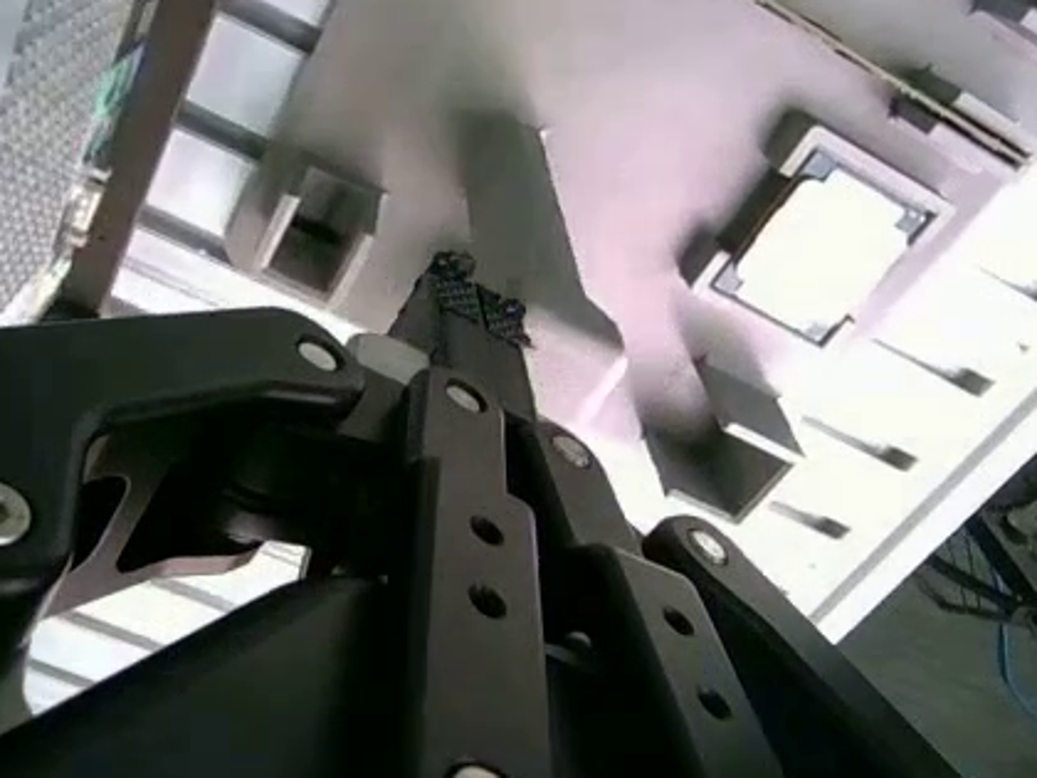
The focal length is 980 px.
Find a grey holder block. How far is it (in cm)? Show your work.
Position in the image: (724, 470)
Edge pixels: (685, 501), (764, 390)
Size in the image = sqrt((764 - 685)^2 + (501 - 390)^2) = 136 px
True size: about 5.1 cm
Distance from the camera = focal length * true size / size in the image = 980 * 5.1 / 136 = 36.8 cm
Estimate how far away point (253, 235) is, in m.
0.34
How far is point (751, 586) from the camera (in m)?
0.11
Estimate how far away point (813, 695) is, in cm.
9.9
